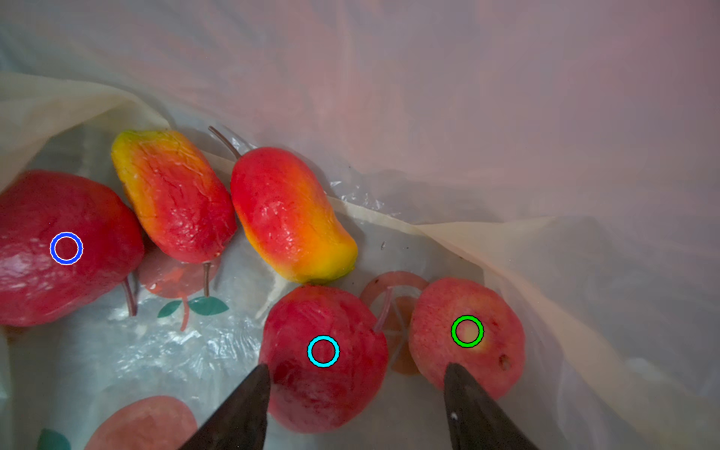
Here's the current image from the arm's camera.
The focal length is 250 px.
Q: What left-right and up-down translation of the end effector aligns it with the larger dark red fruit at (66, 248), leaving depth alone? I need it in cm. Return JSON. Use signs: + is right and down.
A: {"right_cm": -11.9, "down_cm": -3.6}
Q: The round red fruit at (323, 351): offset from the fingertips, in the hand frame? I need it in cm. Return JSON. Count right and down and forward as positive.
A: {"right_cm": -1.4, "down_cm": -0.1, "forward_cm": 0.8}
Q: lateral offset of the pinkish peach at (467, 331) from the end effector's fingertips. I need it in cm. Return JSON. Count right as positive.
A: {"right_cm": 5.4}
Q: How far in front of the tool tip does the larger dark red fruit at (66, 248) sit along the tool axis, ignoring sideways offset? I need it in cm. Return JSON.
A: {"answer_cm": 2.5}
